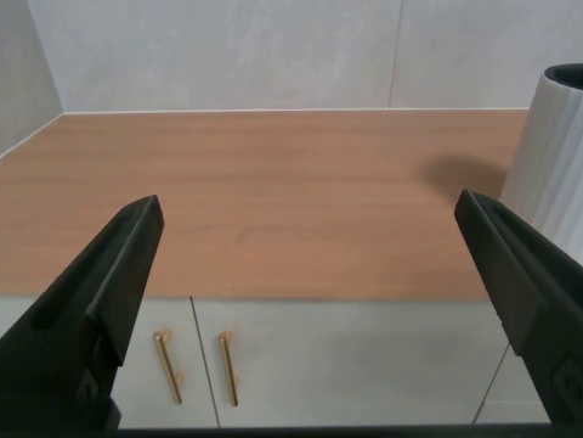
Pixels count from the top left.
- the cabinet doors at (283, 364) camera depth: 0.551 metres
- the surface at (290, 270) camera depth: 0.469 metres
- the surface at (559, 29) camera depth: 0.858 metres
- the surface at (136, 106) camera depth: 0.965 metres
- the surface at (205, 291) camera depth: 0.444 metres
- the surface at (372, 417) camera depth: 0.631 metres
